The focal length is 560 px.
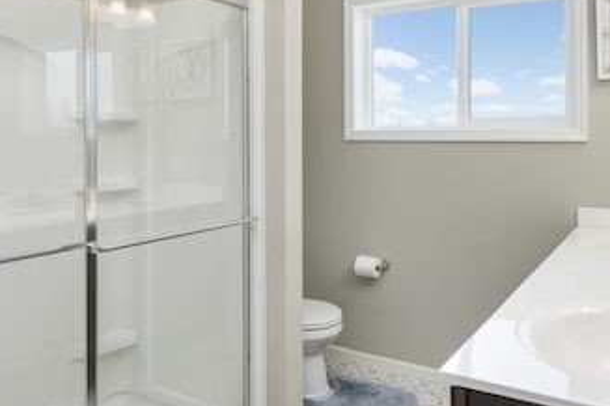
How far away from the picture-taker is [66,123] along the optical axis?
61.2 inches

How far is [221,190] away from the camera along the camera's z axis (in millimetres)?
2046

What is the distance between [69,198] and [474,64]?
73.6 inches

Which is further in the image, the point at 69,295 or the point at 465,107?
the point at 465,107

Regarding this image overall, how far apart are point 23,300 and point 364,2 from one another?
78.6 inches

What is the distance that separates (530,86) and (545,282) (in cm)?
120

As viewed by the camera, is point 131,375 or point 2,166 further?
point 131,375

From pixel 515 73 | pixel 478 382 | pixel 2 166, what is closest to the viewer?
pixel 478 382

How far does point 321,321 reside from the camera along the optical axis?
247 cm

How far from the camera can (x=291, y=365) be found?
2.16 metres

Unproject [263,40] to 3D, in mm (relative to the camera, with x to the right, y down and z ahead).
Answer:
(-146, -597, 2010)

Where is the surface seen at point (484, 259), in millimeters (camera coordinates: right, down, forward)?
(806, 247, 2519)

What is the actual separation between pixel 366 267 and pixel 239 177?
0.96 meters

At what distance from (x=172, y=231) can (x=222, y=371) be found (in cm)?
57

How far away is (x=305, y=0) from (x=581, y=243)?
71.7 inches

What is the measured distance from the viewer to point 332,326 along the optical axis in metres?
2.49

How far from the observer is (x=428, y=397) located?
2583mm

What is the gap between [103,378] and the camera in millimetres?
1715

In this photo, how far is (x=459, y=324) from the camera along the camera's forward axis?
2.63 metres

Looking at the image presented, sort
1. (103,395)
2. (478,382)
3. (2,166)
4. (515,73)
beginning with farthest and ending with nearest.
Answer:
(515,73), (103,395), (2,166), (478,382)

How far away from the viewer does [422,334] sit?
9.01ft

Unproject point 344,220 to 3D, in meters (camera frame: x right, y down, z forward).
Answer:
(0.21, 0.08, 2.90)
